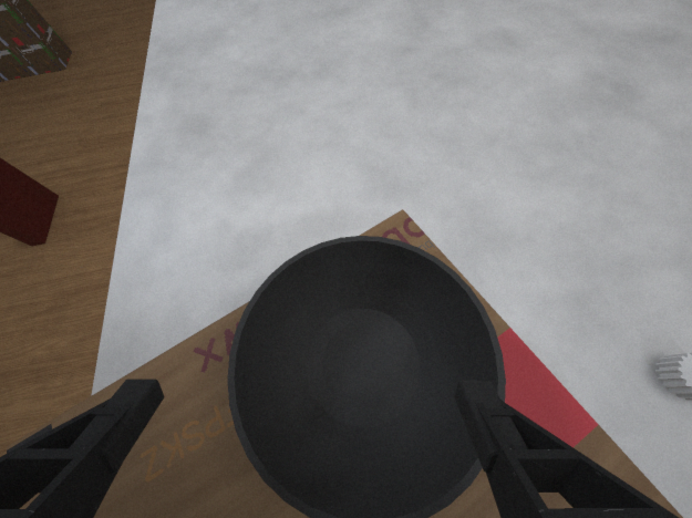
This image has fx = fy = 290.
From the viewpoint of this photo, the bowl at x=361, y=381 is 16.1 centimeters away.
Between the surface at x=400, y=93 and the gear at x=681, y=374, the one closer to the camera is the gear at x=681, y=374.
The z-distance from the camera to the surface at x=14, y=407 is 104.2 centimeters.
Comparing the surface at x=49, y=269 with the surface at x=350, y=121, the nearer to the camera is the surface at x=350, y=121.
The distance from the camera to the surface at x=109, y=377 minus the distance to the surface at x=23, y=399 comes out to -87.8 centimeters.
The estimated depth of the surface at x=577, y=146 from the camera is 22.9 centimeters.
